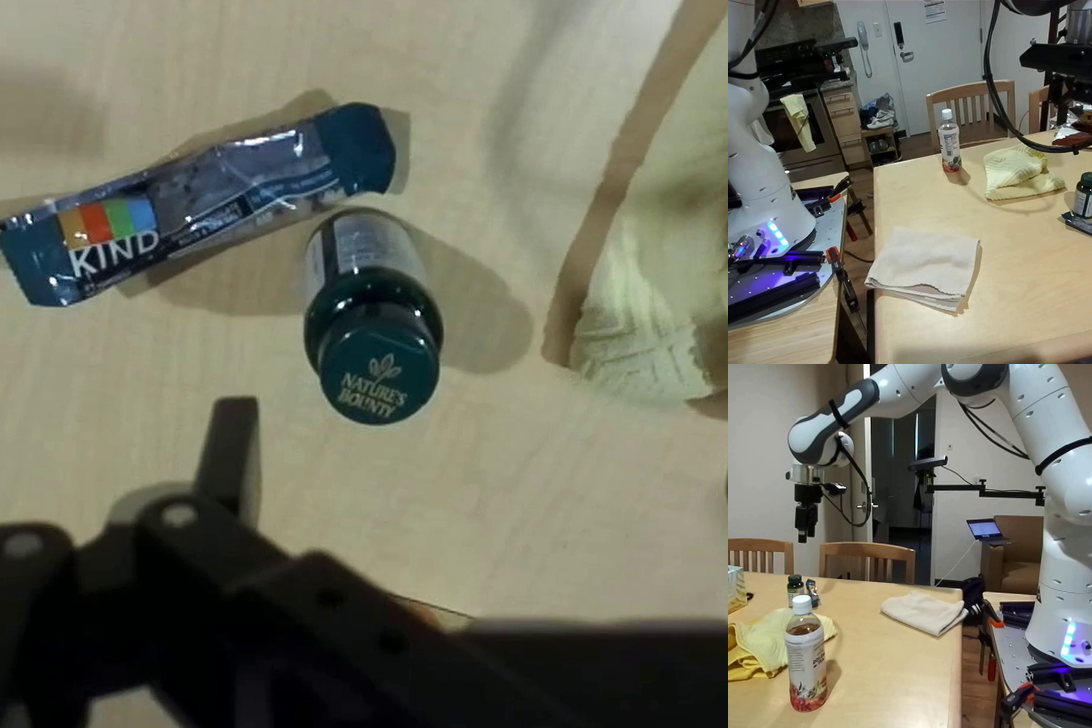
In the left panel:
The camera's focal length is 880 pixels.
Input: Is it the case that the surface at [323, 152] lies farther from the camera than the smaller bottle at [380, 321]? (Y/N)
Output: Y
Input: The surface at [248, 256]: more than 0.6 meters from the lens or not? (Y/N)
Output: N
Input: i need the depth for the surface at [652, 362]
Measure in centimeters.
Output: 38.0 centimeters
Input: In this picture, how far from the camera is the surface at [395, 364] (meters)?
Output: 0.283 meters
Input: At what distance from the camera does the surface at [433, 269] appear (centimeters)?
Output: 38.9 centimeters
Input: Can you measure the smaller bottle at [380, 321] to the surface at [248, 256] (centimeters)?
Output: 11.8 centimeters
